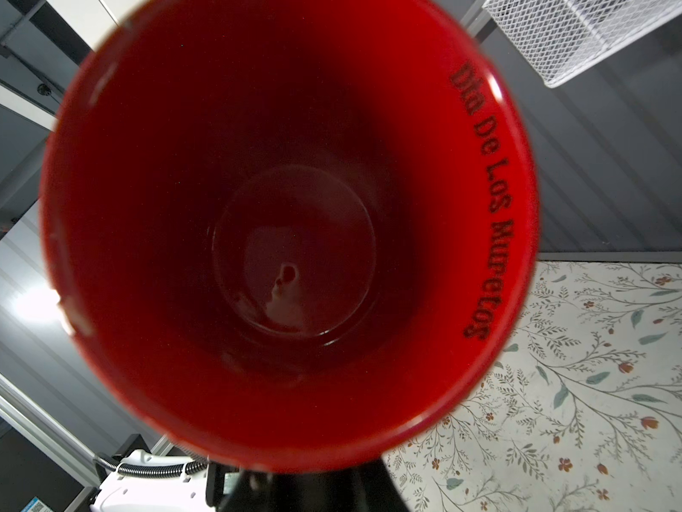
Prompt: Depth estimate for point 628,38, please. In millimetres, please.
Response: 245 mm

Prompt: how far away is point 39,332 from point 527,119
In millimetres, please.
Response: 1050 mm

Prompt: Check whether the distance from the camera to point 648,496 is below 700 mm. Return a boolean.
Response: True

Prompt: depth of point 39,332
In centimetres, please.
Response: 57.9 cm

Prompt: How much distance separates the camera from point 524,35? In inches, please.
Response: 11.6 in

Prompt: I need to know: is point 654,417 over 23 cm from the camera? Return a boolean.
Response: True

